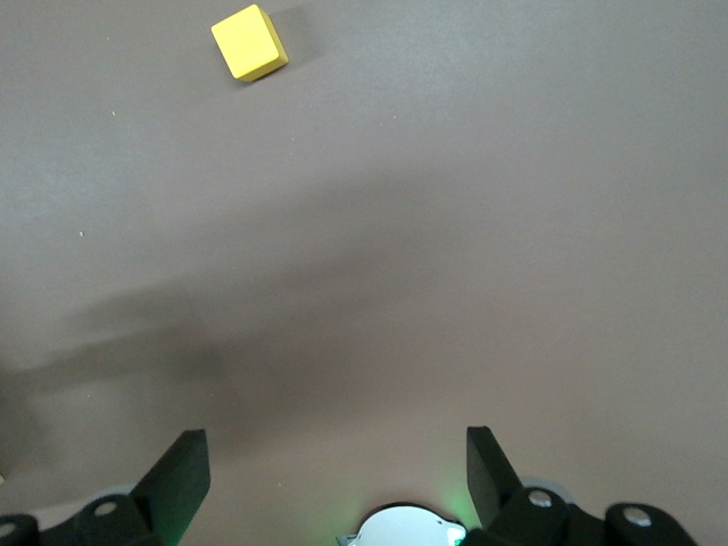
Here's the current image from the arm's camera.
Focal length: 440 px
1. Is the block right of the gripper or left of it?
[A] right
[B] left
B
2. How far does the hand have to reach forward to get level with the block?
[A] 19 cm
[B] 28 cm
B
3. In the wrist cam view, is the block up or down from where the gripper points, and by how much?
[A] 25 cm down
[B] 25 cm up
B
